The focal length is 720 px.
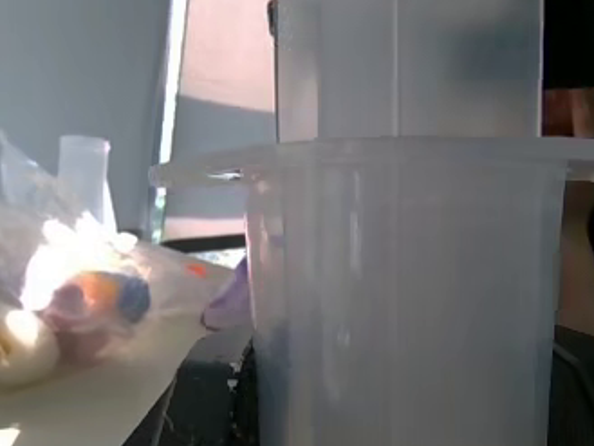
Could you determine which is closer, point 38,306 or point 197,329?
point 38,306

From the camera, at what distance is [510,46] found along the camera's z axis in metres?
0.080

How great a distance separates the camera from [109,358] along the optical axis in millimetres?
538

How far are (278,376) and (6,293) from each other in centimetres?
44.2

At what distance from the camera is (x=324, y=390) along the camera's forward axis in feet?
0.257

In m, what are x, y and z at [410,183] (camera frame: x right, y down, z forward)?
(0.012, -0.004, 0.073)

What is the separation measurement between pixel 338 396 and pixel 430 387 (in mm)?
10

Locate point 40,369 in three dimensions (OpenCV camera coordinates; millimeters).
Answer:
(-168, 97, 471)

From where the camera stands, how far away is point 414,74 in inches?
3.10

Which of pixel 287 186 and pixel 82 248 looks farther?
pixel 82 248

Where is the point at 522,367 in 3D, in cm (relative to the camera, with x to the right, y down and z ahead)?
(2.5, 1.6, 7.7)

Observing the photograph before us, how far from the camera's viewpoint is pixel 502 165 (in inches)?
2.89

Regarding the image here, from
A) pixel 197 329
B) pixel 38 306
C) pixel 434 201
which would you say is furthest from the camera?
pixel 197 329

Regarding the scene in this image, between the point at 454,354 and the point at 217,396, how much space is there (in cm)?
2.6

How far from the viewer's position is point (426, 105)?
0.259ft

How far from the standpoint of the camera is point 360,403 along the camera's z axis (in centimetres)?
7.7

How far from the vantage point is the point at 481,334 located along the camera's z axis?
0.075 meters

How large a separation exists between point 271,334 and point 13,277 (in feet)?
1.480

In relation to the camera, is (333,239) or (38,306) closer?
(333,239)

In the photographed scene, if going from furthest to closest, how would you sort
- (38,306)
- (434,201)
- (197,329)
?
1. (197,329)
2. (38,306)
3. (434,201)

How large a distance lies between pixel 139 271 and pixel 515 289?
521 mm

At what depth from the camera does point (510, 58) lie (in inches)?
3.15

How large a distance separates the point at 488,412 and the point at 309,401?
2.0 cm
